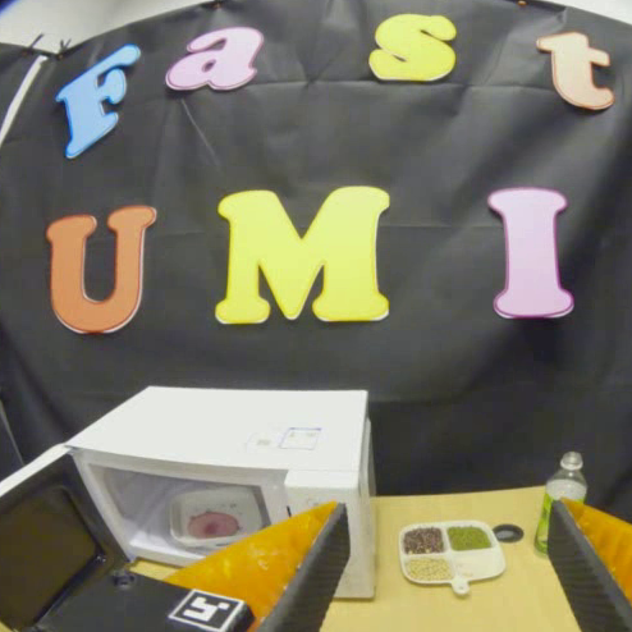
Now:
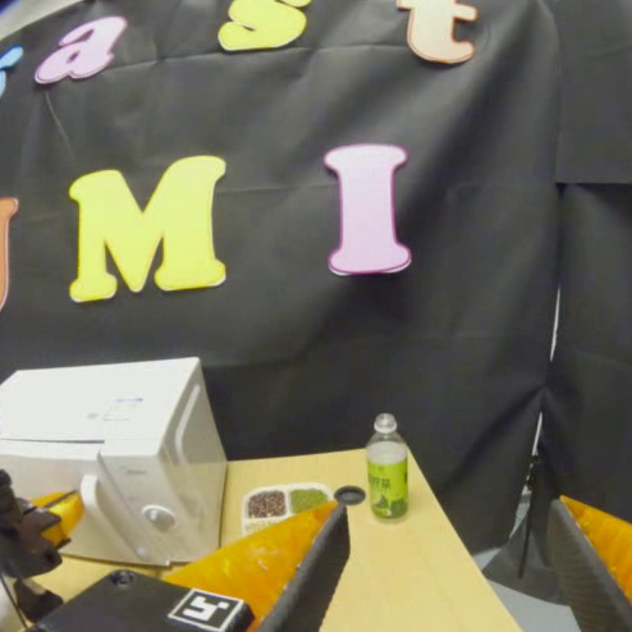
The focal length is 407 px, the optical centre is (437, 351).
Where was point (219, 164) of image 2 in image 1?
[382, 197]
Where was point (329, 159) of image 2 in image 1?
[493, 200]
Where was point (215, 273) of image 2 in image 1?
[378, 307]
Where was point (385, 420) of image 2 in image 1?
[572, 458]
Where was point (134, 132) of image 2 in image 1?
[289, 154]
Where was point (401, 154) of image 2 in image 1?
[561, 200]
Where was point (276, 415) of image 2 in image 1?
[425, 453]
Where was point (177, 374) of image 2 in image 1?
[352, 407]
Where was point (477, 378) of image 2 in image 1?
[622, 422]
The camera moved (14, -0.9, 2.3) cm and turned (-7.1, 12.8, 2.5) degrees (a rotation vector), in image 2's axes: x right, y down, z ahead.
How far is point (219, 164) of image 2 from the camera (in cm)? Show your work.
Same point in image 1: (382, 197)
Lens distortion: too large to triangulate
Estimated depth ≈ 62.7 cm
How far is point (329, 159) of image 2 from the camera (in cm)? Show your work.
Same point in image 1: (493, 200)
Lens distortion: too large to triangulate
Estimated depth ≈ 68.3 cm
